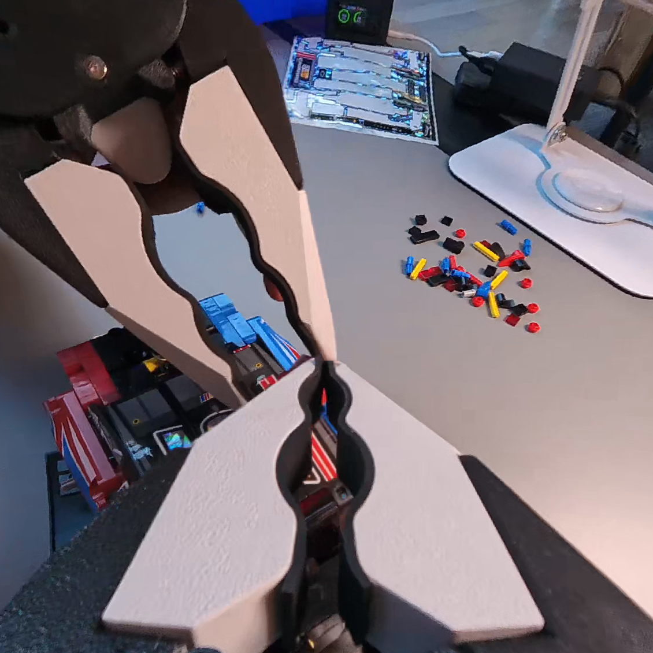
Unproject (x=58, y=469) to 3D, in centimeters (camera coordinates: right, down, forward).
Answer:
(-13.6, 7.4, 22.6)

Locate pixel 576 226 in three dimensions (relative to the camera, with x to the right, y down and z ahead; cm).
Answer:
(21.9, -8.2, 42.8)

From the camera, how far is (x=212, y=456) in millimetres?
91

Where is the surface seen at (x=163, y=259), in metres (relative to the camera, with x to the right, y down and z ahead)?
(-0.116, -0.043, 0.345)

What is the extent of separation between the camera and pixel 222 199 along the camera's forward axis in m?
0.165

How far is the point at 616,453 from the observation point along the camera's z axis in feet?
0.903

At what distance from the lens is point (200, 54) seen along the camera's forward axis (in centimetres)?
15.5

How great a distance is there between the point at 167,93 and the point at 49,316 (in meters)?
0.199

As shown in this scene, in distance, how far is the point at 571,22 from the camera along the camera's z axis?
313.7 cm

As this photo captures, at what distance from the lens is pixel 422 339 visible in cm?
32.1

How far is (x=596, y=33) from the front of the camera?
3074 mm

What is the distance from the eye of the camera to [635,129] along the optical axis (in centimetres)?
52.6

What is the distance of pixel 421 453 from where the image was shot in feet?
0.301
